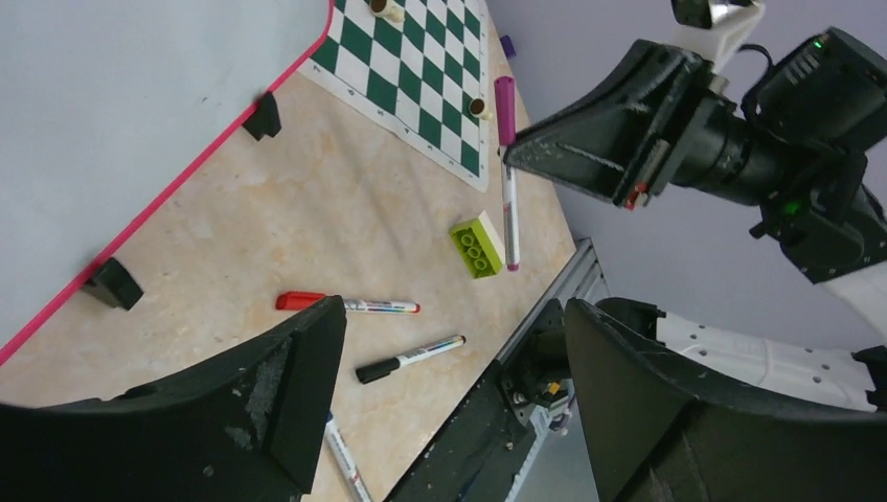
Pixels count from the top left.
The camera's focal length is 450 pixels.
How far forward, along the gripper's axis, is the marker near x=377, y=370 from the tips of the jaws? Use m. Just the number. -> 0.080
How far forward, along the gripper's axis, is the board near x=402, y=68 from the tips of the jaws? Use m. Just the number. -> 0.382
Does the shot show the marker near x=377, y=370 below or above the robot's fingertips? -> below
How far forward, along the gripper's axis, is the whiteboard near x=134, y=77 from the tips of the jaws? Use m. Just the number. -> 0.112
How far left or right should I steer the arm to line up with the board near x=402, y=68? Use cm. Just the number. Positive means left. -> +5.3
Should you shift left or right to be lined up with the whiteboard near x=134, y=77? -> left
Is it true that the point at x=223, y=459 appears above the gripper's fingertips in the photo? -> no
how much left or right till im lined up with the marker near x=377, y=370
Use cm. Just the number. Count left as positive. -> +6.0
